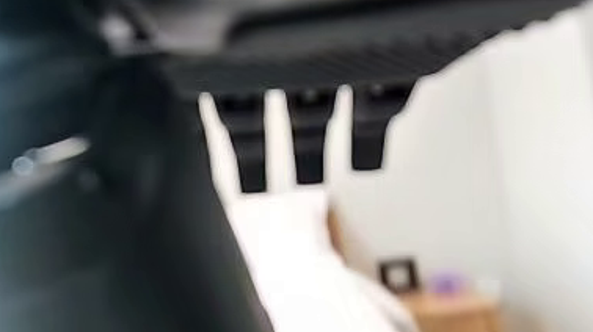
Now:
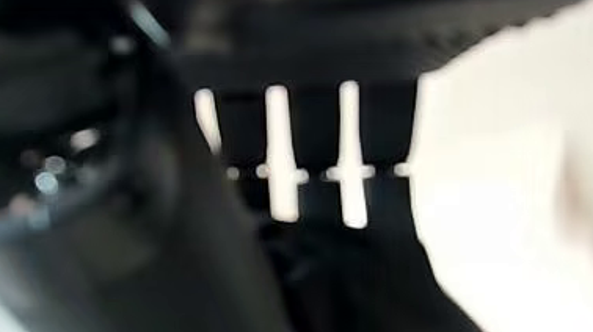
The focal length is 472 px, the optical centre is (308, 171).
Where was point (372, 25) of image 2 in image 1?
on the gripper
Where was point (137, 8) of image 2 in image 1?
on the gripper
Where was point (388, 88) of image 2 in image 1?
on the gripper
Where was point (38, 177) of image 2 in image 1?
on the gripper
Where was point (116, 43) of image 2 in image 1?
on the gripper
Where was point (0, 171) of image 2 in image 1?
on the gripper
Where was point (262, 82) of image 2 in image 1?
on the gripper
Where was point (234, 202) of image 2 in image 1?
on the gripper
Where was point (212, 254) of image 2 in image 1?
on the gripper
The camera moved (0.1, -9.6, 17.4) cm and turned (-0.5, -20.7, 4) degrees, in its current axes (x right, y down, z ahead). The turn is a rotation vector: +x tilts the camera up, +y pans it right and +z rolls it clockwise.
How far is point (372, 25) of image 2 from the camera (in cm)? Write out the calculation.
In image 1: it moves with the camera, so can't triangulate
Estimated depth ≈ 5.7 cm
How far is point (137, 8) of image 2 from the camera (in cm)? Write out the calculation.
In image 1: it moves with the camera, so can't triangulate
Estimated depth ≈ 5.4 cm
